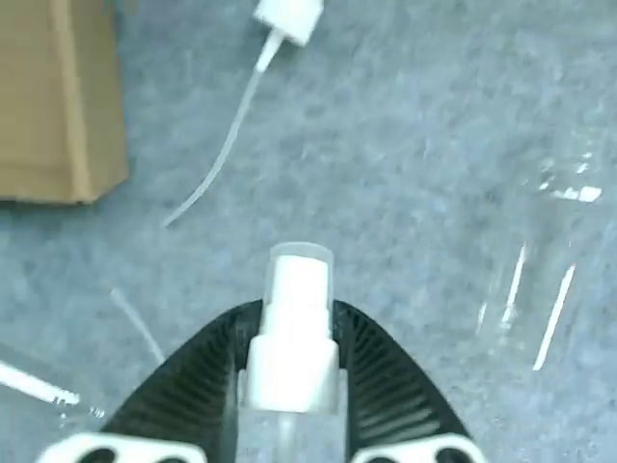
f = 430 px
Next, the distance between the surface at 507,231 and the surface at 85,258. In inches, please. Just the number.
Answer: 8.3
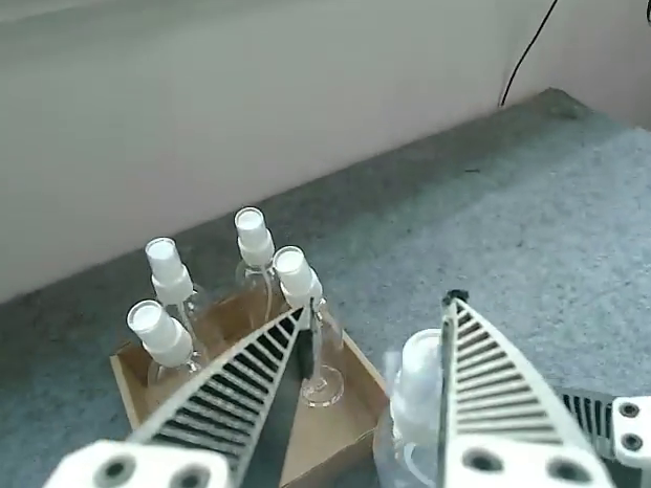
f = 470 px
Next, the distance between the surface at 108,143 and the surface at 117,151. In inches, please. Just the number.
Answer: 0.4
